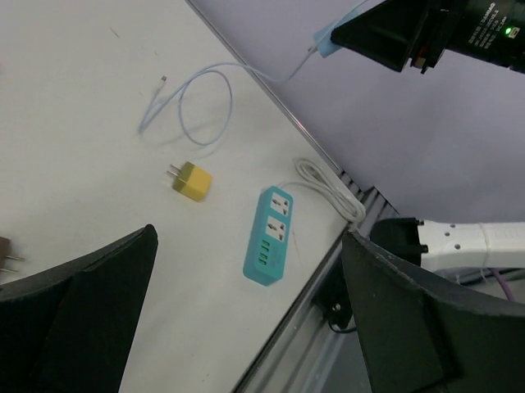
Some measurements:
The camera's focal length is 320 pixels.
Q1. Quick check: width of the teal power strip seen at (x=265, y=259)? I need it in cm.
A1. My estimate is 5.7cm.

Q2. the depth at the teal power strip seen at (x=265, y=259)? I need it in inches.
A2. Looks like 17.6in.

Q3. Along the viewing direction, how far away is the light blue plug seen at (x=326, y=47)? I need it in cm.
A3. Around 32.2cm.

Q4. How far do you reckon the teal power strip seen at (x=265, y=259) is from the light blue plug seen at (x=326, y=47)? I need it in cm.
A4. About 27.6cm, straight-line.

